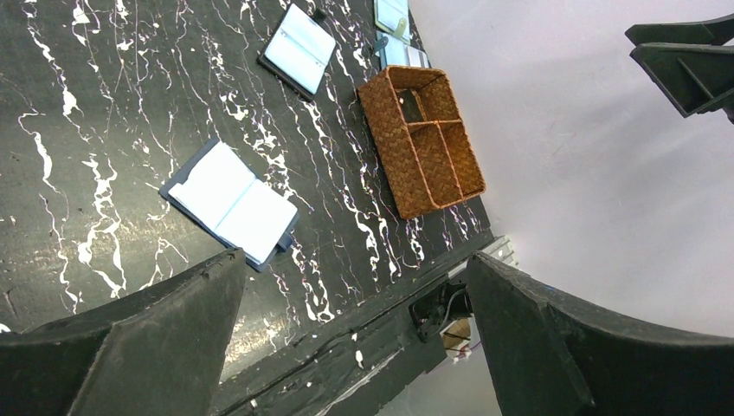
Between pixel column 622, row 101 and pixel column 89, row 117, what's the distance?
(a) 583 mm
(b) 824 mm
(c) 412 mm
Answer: (b)
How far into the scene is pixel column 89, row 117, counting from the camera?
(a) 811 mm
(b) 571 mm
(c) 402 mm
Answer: (c)
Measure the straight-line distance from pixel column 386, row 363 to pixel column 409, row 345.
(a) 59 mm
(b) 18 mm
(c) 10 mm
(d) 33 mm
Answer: (a)
